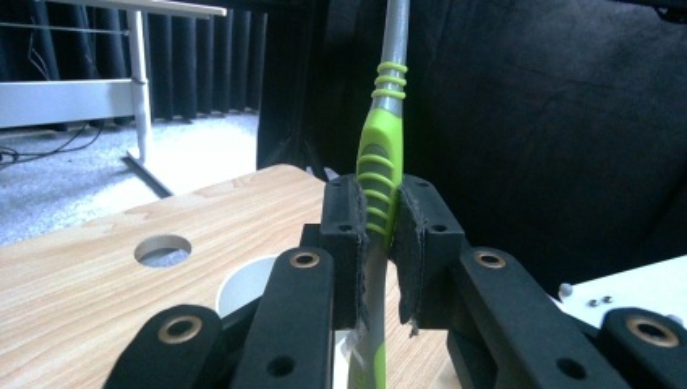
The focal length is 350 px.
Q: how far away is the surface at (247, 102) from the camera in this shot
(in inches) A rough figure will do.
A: Around 98 in.
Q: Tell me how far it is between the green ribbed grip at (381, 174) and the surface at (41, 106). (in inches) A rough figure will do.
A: Around 66 in.
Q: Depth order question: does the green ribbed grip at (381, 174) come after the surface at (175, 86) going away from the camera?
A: No.
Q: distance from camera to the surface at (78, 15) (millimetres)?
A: Around 1506 mm.
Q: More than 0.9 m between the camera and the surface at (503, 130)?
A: Yes.
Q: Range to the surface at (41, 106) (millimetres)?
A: Around 1299 mm.
